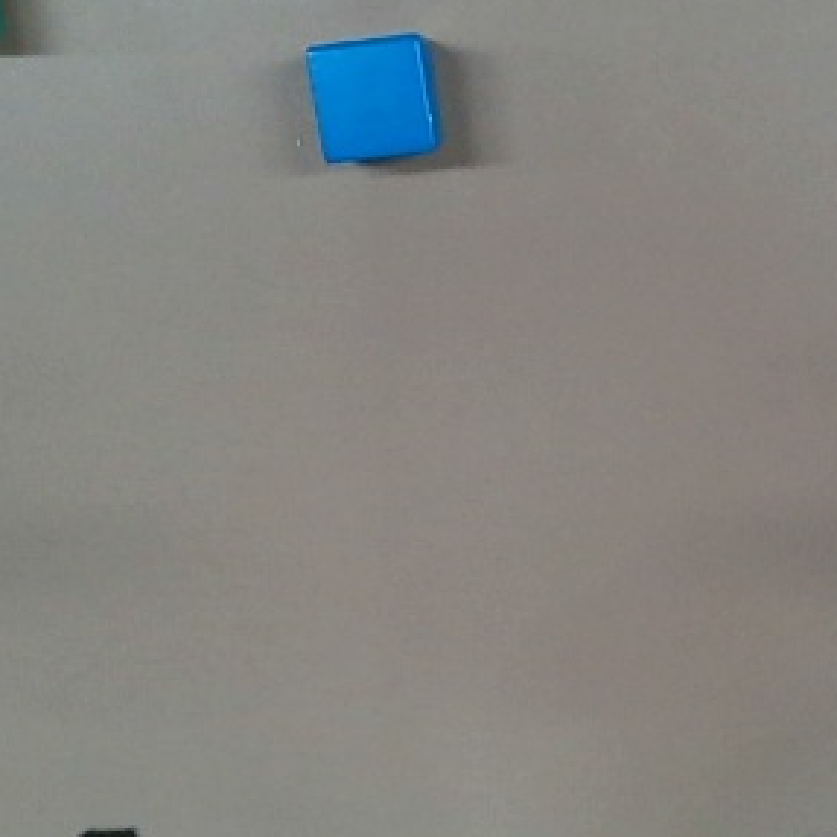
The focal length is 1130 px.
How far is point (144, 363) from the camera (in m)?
0.566
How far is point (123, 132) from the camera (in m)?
0.532
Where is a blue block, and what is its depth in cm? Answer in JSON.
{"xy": [374, 86], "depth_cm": 45.3}
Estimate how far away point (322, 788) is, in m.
0.642
